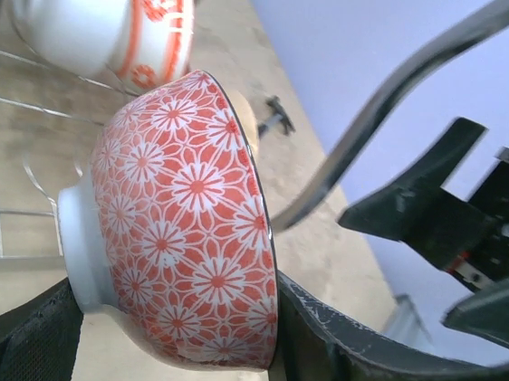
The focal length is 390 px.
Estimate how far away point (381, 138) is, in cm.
67.9
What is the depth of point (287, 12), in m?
0.735
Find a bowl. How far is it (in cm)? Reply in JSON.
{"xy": [191, 228], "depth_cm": 10.0}
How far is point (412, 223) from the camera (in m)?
0.293
